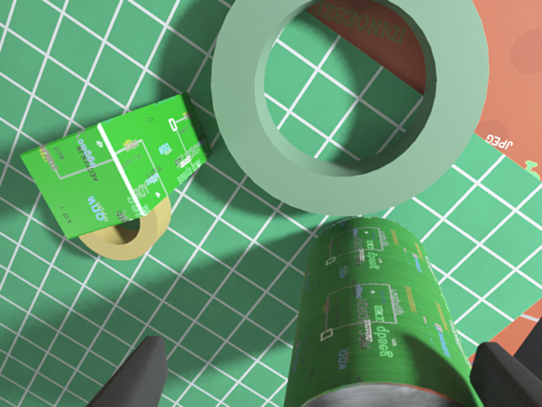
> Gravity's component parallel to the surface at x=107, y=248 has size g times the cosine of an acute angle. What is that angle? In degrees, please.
89
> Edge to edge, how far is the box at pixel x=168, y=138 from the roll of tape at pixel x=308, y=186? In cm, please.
1.6
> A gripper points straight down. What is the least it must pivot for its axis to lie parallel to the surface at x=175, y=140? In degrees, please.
0
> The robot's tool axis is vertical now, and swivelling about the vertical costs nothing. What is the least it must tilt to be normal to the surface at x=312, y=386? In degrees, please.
90
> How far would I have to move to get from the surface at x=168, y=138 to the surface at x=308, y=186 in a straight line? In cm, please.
6.6
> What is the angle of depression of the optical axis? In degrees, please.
66
